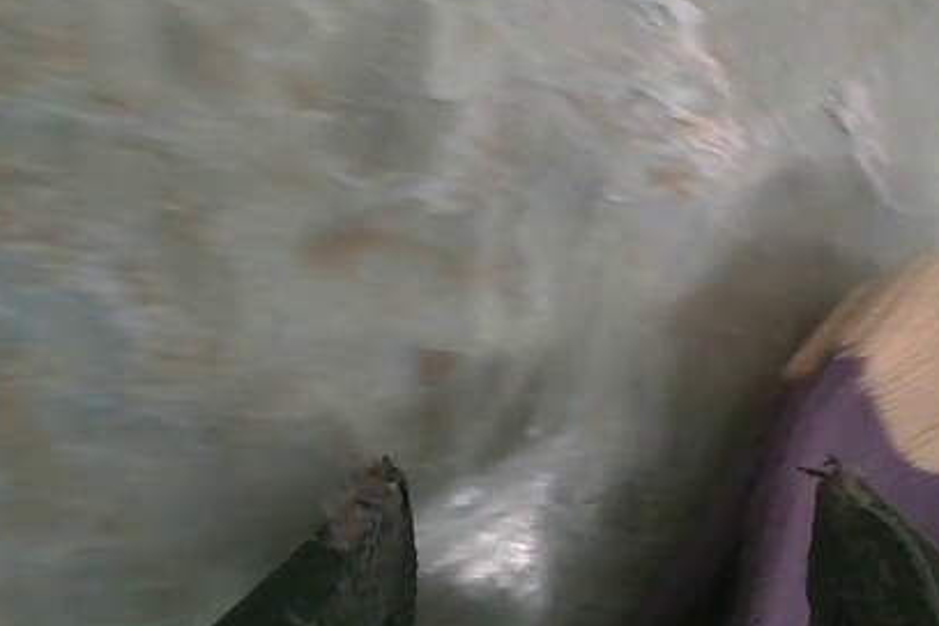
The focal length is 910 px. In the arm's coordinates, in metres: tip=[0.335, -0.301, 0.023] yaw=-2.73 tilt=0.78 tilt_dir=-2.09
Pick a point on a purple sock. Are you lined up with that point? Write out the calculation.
Purple sock: at (785, 601)
Going straight down, the gripper lands at: (527, 483)
Offset right in the image ~ 0.031 m
Offset up in the image ~ -0.019 m
Image right, in the arm's axes = (cos(yaw), sin(yaw)) = (cos(-2.73), sin(-2.73)) = (-0.916, -0.400)
Image up, in the arm's axes = (-sin(yaw), cos(yaw)) = (0.400, -0.916)
Move = offset right * image right + offset up * image up = 0.031 * (-0.916, -0.400) + (-0.019) * (0.400, -0.916) = (-0.036, 0.005) m
Goal = tip + move = (0.335, -0.301) + (-0.036, 0.005) = (0.299, -0.296) m
Distance to move = sqrt((-0.036)**2 + 0.005**2) = 0.036 m
Lined up (within 0.02 m)? 0.036 >= 0.02, so no
